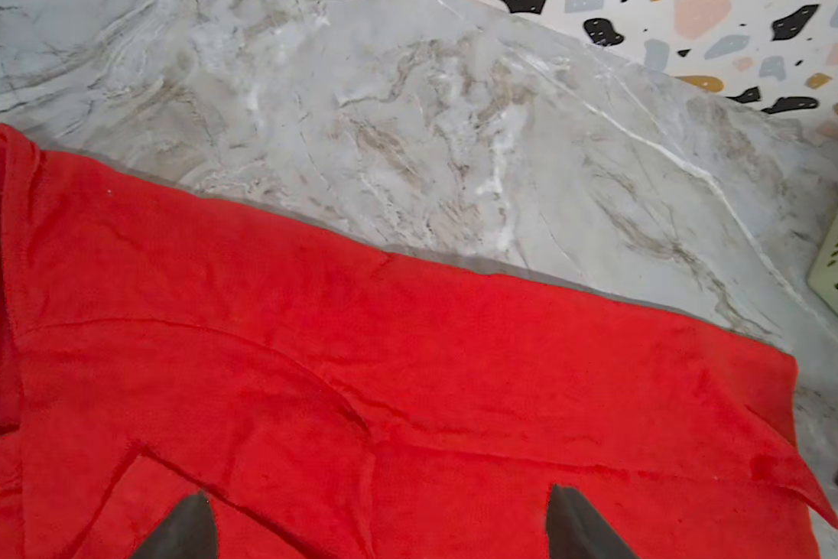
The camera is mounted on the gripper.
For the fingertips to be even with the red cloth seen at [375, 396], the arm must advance 18.5cm.
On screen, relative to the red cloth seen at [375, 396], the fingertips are lower.
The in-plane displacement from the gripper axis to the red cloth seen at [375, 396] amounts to 0.3cm to the left and 14.6cm down.
